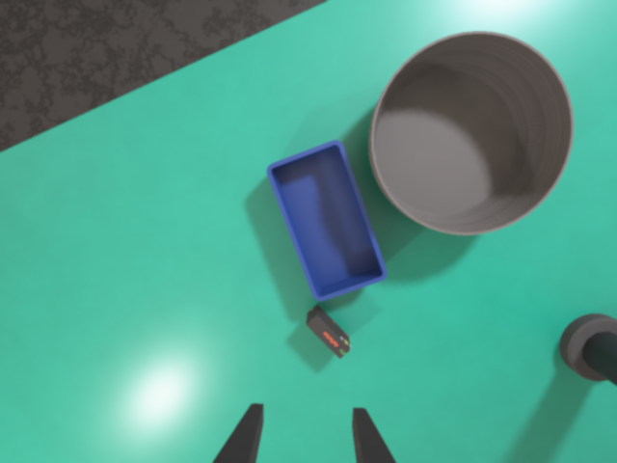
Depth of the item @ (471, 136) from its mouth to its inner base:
3.3 inches
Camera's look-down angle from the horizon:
82 degrees
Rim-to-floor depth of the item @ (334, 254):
1.7 inches
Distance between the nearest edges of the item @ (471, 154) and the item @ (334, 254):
0.9 inches
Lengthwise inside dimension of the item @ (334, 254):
6.7 inches
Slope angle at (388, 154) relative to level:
0 degrees
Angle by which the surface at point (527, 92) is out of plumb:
10 degrees
